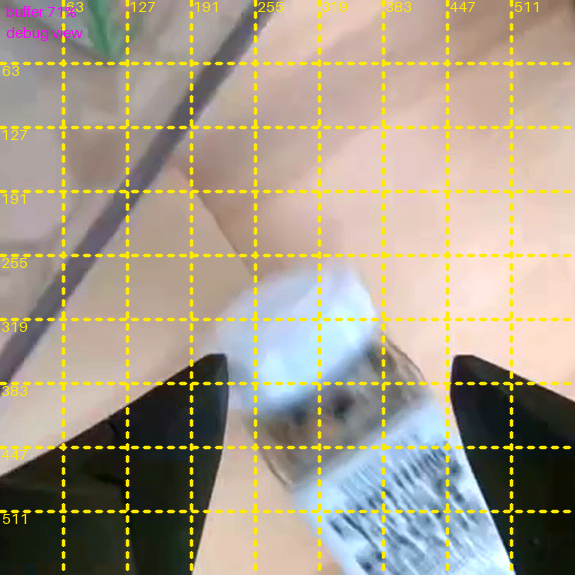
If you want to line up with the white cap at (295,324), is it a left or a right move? left
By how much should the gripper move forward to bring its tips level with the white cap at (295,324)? 2cm
